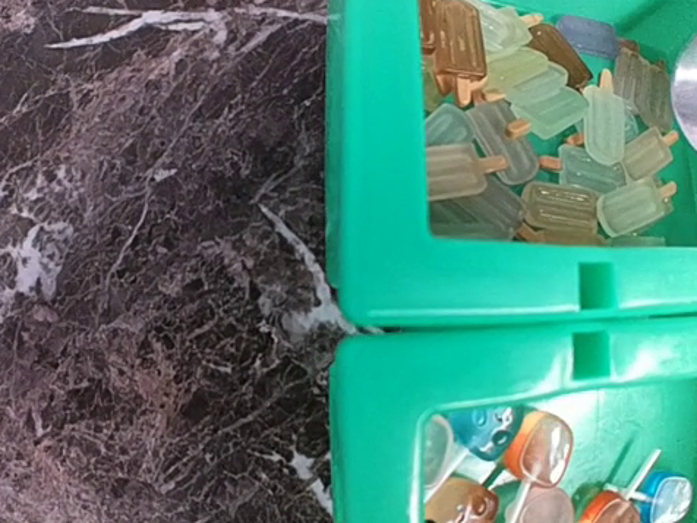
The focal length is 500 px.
> Compared to point (434,321), how much farther from the lens is point (309,167)? No need to be exact. Tell me briefly.
13 cm more distance.
> how far past point (434,2) is point (221,3), depth-wise
No need to be exact. Tell me briefly.
Approximately 5 cm.
> Point (478,512) — depth? No need to be exact. Tell me briefly.
Around 13 cm.
> Give the depth of point (420,223) relative to the camera. No need to be exact. Tell me briefly.
Approximately 6 cm.
> What's the camera depth reading for point (598,498)? No need to be exact. Tell me briefly.
Estimated at 14 cm.
> What distance separates point (420,223) from point (309,167)? No need to be exact. Answer in a sentence.
They're about 13 cm apart.
